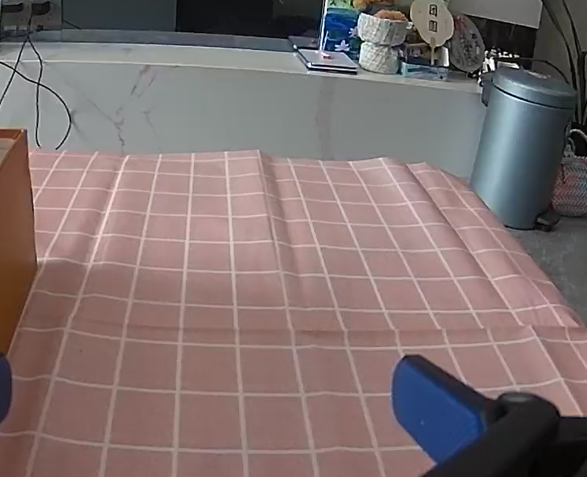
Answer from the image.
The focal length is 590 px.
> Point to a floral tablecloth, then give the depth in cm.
Not found
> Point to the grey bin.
526,149
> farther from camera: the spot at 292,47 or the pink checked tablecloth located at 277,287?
spot at 292,47
